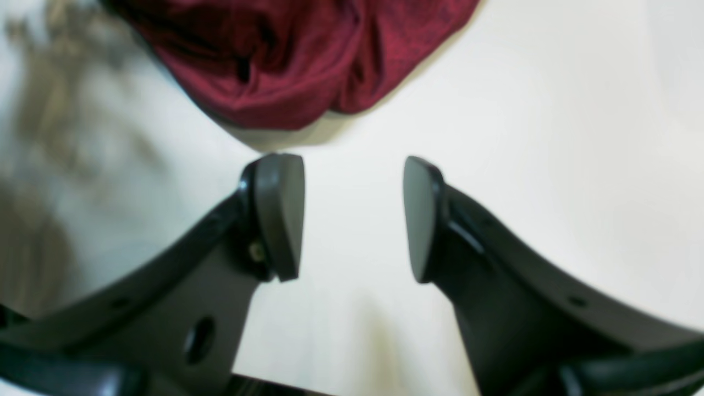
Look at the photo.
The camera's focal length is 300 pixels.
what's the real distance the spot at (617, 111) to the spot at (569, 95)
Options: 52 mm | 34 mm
34 mm

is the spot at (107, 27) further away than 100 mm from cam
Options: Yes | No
Yes

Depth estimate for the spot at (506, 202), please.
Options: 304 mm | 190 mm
190 mm

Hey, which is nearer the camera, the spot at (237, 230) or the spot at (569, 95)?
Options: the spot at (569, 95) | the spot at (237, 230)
the spot at (237, 230)

